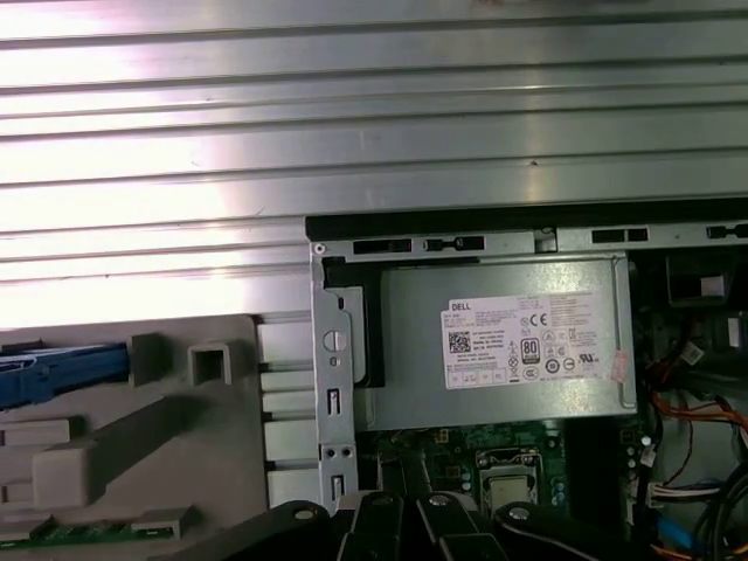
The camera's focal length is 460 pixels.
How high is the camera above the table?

14.8 in

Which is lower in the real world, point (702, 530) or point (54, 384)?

Point (702, 530)

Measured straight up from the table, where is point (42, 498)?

5.6 in

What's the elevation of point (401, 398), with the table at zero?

6.1 in

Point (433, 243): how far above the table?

6.6 in

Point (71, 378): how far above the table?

4.0 in

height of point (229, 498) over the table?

0.0 in

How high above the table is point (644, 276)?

5.7 in

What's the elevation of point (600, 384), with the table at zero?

6.1 in

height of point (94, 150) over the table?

0.0 in

